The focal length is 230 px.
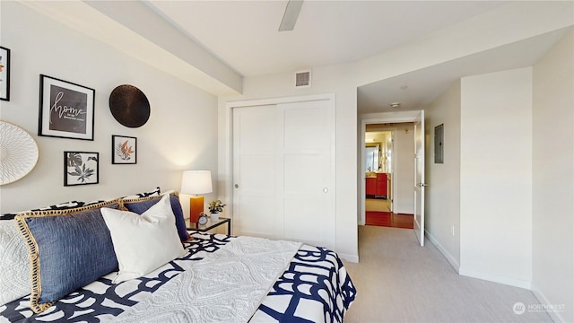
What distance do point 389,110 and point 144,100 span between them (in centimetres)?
397

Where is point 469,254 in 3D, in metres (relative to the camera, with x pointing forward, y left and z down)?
(2.54, -2.00, 1.02)

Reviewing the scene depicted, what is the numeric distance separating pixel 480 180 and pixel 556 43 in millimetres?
1305

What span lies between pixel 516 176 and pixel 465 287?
1.22m

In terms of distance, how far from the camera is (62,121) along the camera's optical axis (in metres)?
1.62

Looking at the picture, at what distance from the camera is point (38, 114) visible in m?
1.50

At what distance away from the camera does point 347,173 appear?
2939 millimetres

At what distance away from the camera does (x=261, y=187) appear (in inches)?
135

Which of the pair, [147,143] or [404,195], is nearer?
[147,143]

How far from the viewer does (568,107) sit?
68.1 inches

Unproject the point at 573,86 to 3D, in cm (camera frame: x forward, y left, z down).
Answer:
(166, -205, -54)

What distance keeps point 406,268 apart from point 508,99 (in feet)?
6.94

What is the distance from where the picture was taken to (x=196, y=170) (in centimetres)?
307

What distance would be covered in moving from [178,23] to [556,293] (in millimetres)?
3887

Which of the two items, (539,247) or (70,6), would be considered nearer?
(70,6)

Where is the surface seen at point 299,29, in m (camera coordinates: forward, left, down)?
(2.17, -0.11, -1.24)

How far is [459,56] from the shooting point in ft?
6.75

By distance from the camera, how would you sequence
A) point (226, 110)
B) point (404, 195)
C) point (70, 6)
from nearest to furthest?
point (70, 6) < point (226, 110) < point (404, 195)

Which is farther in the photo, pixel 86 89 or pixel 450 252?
pixel 450 252

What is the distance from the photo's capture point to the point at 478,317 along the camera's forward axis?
1.89m

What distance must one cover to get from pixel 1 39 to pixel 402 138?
6.36m

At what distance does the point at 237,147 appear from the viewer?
353 centimetres

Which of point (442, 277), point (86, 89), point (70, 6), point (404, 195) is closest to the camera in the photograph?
point (70, 6)
